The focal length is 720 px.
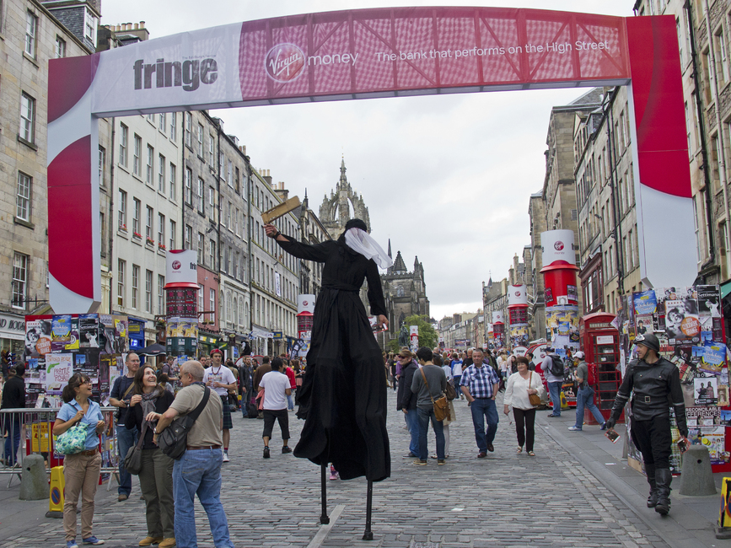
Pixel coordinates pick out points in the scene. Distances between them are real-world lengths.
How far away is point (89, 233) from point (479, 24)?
22.2ft

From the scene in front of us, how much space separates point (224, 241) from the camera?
46424 mm

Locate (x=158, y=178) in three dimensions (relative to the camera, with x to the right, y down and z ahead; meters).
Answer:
(-10.37, -4.80, 36.04)

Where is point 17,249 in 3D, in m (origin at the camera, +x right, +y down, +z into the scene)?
(-11.30, -0.78, 23.18)

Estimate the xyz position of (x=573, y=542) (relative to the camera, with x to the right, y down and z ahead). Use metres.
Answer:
(1.77, 2.28, 6.20)

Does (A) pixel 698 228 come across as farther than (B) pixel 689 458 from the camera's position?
Yes

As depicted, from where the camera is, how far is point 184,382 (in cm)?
627

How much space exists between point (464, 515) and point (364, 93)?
6403mm

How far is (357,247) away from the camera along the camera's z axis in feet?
20.9

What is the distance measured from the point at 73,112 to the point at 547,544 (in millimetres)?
9536

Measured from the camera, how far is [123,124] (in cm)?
3215

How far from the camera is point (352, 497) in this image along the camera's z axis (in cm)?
837

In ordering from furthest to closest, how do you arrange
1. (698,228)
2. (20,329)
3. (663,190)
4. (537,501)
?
(698,228) > (20,329) > (663,190) > (537,501)

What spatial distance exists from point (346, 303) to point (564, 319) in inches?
718

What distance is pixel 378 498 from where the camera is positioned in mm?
8265

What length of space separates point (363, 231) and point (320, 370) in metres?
1.33

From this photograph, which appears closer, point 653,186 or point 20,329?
point 653,186

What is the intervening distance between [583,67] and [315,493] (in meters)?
7.03

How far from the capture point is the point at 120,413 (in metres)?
8.61

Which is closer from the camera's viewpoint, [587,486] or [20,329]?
[587,486]

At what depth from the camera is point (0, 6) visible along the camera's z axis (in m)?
23.2

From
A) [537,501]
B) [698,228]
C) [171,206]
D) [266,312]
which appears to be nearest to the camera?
[537,501]

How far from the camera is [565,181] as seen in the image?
181 ft
